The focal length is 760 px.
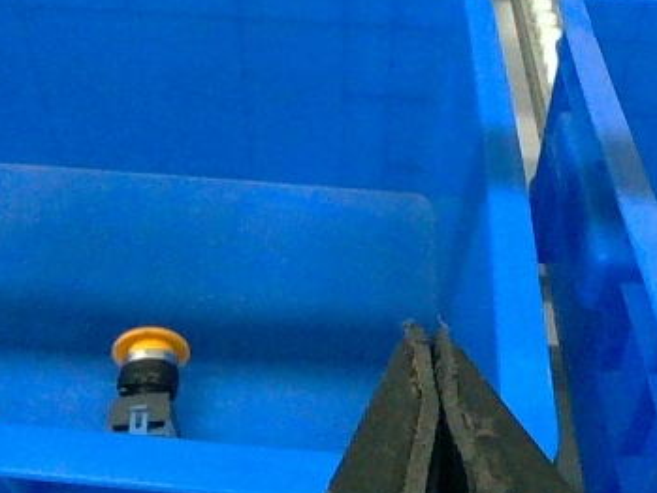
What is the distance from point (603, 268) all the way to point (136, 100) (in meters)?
0.330

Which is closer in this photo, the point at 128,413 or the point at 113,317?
the point at 128,413

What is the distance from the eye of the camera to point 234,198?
1.743 feet

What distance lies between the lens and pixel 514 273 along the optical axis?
0.836ft

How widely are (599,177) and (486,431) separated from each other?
25.9cm

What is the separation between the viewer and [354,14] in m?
0.440

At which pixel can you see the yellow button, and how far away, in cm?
(151, 371), 38.7 cm

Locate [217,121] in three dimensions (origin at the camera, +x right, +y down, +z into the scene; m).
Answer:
(-0.074, -0.084, 0.504)

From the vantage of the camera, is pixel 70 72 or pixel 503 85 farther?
pixel 70 72

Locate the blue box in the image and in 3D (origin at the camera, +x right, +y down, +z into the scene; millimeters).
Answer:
(21,448), at (-78, 51, 200)

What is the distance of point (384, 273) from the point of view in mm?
482

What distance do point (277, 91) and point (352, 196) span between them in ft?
0.313

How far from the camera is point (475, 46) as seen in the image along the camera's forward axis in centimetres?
37.4

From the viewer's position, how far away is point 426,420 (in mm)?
83

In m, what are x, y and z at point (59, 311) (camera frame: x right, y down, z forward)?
(-0.161, 0.038, 0.464)

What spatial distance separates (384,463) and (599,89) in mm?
313

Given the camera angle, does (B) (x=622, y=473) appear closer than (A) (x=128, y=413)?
Yes

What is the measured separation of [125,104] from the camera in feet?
1.646

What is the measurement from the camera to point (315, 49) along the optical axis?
0.458 meters
